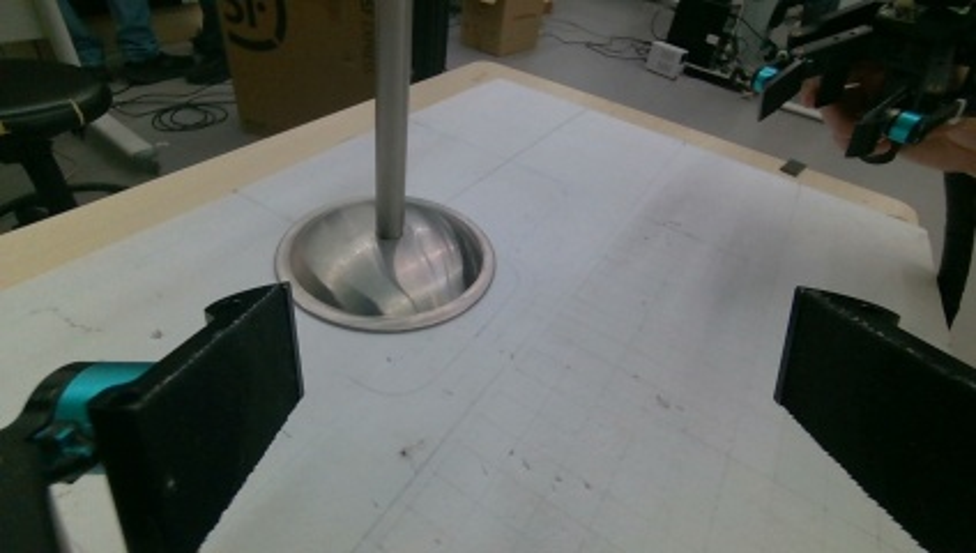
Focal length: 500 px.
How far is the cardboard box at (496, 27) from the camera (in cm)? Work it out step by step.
Actual span ≈ 45.2 cm
Opposite edges: (463, 27), (539, 27)
Span in the image = 539 − 463 = 76 px
Depth = focal length × actual span ÷ span in the image = 500 × 45.2 ÷ 76 = 297.4 cm
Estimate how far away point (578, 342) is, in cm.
31.1
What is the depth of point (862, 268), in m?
0.422
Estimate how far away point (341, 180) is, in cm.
41.6
